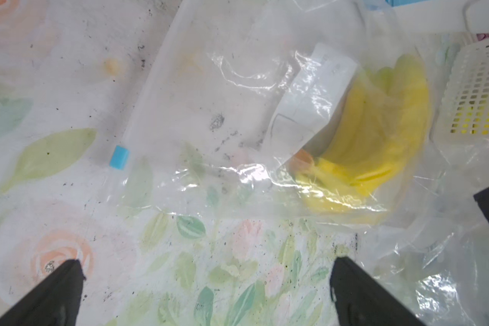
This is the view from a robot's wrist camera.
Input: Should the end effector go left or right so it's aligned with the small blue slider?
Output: left
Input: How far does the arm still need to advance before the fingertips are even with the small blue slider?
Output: ~9.8 centimetres
